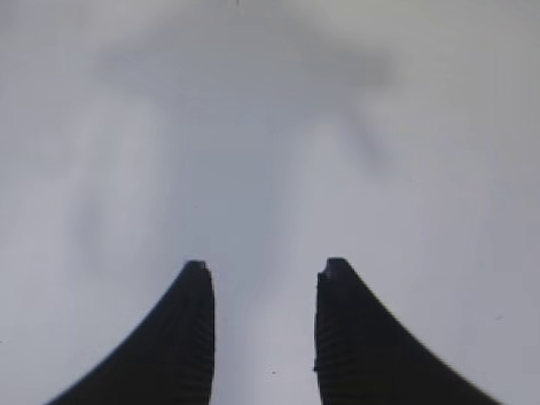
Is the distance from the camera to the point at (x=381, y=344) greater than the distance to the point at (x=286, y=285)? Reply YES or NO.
NO

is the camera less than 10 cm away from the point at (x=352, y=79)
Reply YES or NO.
NO

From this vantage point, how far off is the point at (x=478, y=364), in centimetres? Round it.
Approximately 33 cm

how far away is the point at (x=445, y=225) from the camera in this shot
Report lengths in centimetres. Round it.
Approximately 32 cm

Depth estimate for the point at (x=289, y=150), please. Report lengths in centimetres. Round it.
Approximately 33 cm

